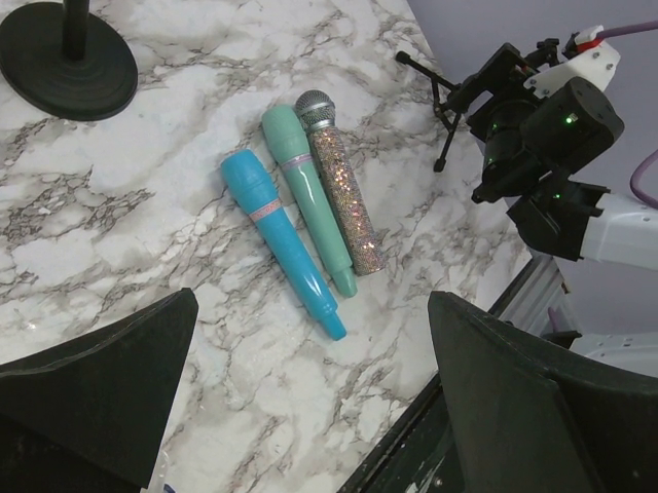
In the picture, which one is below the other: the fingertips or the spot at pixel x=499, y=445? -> The spot at pixel x=499, y=445 appears below the fingertips in the picture.
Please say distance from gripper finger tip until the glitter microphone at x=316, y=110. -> It's 14.6 in.
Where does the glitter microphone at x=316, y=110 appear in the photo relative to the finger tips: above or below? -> In the photo, the glitter microphone at x=316, y=110 is above the finger tips.
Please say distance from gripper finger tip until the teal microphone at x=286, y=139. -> It's 13.2 in.
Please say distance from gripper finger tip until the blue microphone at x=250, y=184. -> It's 11.2 in.
